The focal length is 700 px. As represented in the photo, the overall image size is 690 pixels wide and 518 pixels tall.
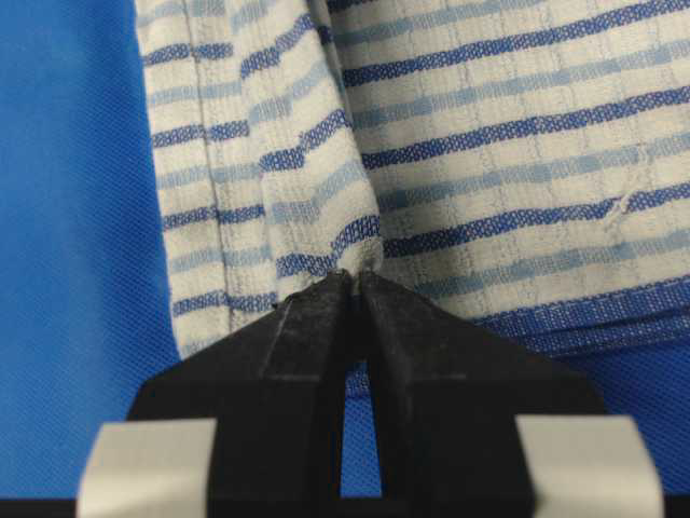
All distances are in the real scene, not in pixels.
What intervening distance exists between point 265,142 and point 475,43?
64 mm

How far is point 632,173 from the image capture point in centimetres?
18.2

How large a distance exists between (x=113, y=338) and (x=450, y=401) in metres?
0.145

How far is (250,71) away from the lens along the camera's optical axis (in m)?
0.193

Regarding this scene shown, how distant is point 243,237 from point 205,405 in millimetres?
114

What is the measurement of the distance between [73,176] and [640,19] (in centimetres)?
16.9

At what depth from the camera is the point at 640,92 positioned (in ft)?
0.608

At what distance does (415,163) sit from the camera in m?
0.191

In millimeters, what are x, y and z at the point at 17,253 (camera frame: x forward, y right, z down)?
(215, -99, -5)

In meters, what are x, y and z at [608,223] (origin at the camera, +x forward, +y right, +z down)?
(0.180, 0.069, -0.012)

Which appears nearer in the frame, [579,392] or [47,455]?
[579,392]

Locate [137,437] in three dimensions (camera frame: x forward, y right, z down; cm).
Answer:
(7.7, -2.2, 1.8)

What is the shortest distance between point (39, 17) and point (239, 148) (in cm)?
8.6

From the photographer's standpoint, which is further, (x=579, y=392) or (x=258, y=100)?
(x=258, y=100)

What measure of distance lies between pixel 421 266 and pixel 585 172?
0.163 ft

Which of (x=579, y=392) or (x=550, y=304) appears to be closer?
(x=579, y=392)

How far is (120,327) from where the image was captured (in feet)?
0.669

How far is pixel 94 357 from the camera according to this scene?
205 mm

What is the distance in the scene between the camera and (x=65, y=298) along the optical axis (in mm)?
210

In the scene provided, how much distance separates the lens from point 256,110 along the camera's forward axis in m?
0.192

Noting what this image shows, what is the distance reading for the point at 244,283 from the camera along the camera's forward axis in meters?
0.192
